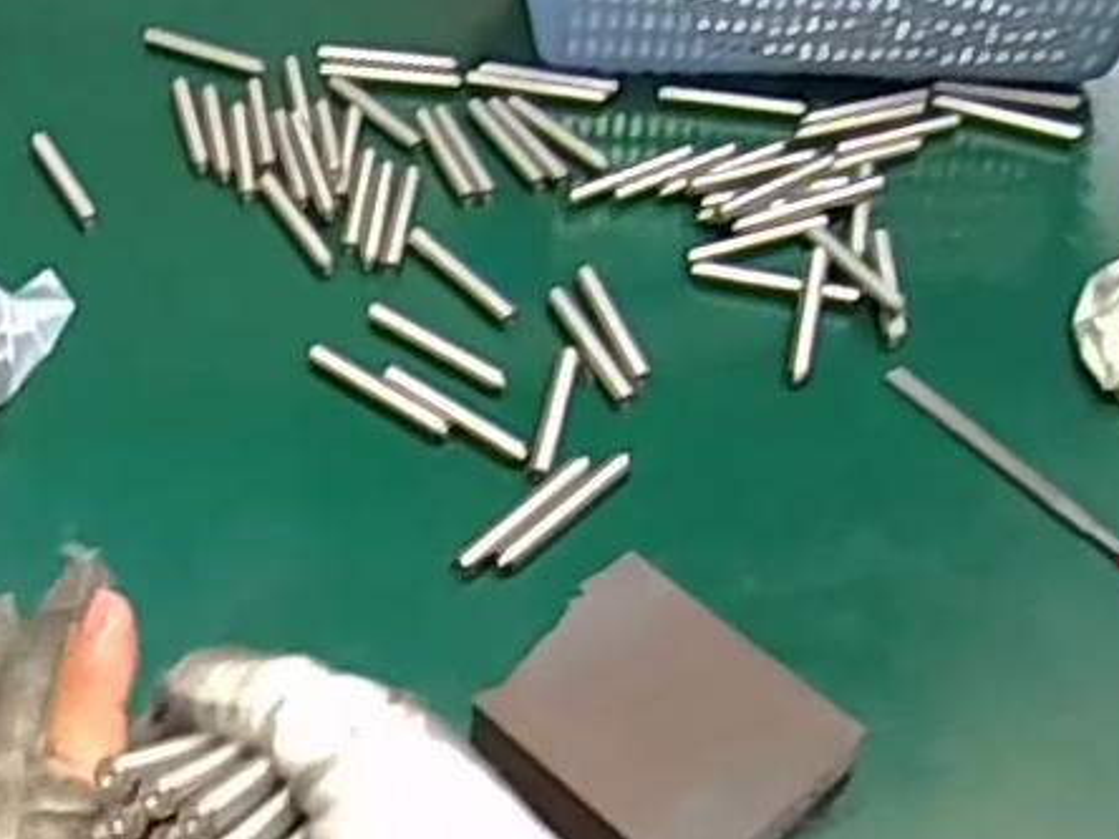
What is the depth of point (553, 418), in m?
0.498
